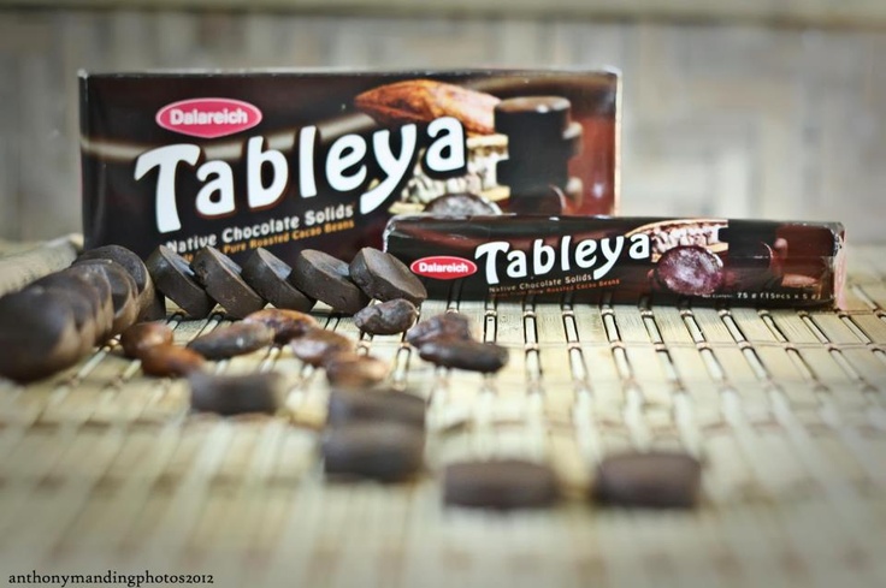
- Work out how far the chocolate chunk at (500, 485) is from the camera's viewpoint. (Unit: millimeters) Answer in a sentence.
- From the viewpoint of this photo, the chocolate chunk at (500, 485) is 350 millimeters away.
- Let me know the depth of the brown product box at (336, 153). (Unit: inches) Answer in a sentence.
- Measured from the camera, the brown product box at (336, 153) is 20.2 inches away.
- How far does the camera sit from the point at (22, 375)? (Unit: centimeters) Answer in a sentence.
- The estimated depth of the point at (22, 375) from the camera is 40.8 centimeters.
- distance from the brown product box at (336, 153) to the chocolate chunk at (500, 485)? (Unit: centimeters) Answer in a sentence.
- Taking depth into account, the brown product box at (336, 153) and the chocolate chunk at (500, 485) are 19.0 centimeters apart.
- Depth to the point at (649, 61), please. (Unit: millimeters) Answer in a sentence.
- The camera is separated from the point at (649, 61) by 589 millimeters.
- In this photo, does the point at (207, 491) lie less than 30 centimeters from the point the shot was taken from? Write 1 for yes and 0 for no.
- 0
